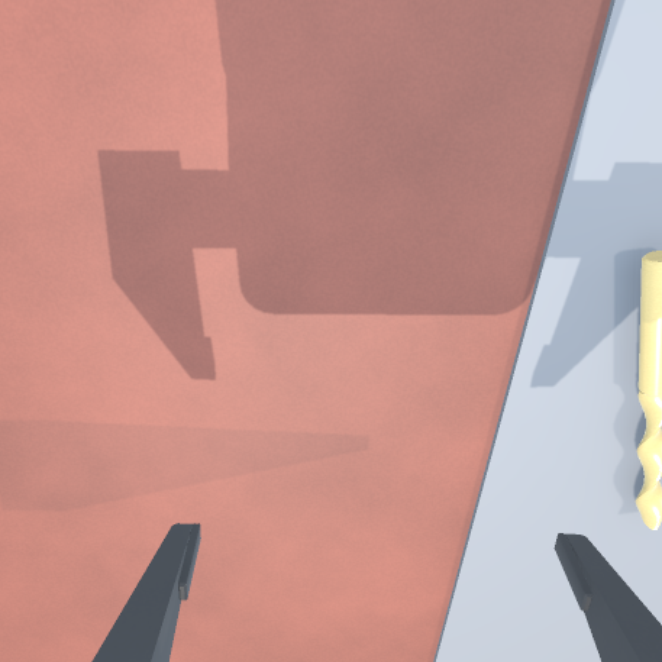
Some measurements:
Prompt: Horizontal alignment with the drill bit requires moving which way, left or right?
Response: I'd say right.

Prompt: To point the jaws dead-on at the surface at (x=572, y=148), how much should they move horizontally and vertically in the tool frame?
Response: 4.4 cm to the right and 7.9 cm up should do it.

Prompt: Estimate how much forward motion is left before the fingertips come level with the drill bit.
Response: 3.2 cm or so.

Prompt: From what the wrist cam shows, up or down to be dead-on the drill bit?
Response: Up, as the camera sees it.

